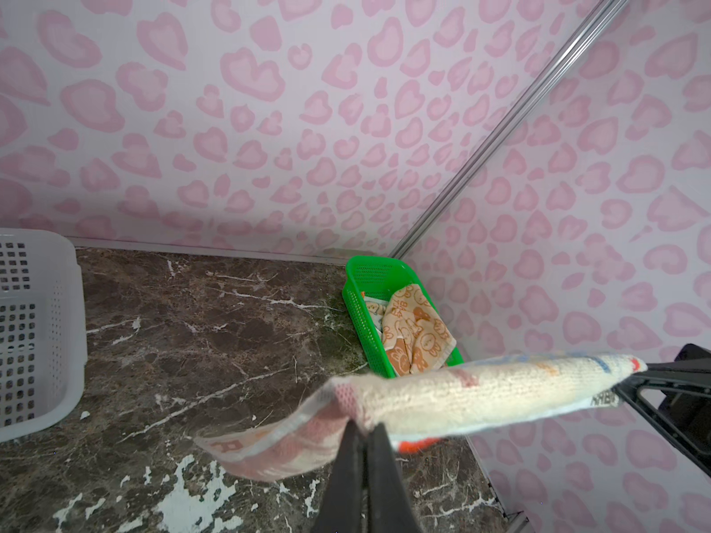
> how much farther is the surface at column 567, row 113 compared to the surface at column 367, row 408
23.0 in
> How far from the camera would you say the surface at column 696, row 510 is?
20.0 in
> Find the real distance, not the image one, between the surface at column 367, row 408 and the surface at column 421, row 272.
36.3 in
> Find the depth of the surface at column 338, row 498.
2.5 in
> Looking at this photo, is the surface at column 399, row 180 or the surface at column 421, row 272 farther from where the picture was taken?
the surface at column 421, row 272
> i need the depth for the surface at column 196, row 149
21.4 in
